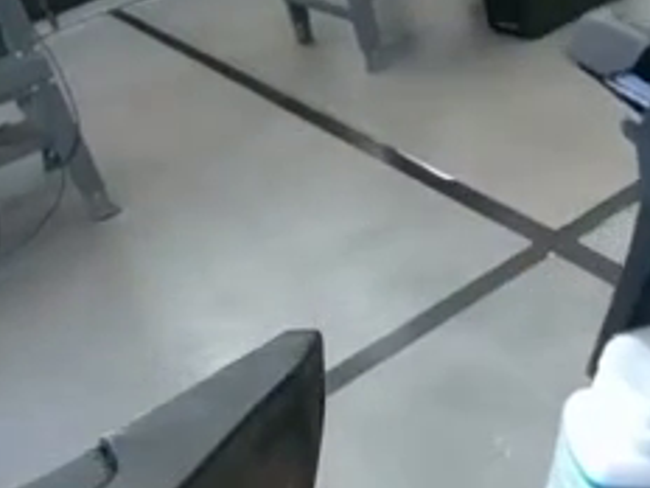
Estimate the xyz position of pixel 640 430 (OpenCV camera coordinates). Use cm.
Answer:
(9.1, 5.4, 25.2)

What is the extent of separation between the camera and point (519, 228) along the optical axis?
2.321 m

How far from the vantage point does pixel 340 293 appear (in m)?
2.280

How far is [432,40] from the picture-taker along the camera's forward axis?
366.7 centimetres

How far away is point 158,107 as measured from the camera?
12.160 ft

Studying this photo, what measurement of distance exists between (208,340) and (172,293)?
0.273 metres

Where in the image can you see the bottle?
(642, 466)

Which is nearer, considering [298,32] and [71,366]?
[71,366]

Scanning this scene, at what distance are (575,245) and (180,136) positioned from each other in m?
1.696

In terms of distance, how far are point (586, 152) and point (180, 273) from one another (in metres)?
1.191

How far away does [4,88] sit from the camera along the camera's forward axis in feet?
9.067

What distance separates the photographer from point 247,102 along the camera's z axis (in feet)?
11.666

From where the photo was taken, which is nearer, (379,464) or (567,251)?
(379,464)

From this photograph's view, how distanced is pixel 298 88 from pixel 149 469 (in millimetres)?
3523

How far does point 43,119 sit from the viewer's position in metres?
2.965

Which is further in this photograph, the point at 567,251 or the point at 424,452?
the point at 567,251

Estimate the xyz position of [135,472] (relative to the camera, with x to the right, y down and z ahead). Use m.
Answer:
(-0.014, 0.017, 0.074)

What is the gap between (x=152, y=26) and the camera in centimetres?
469.5
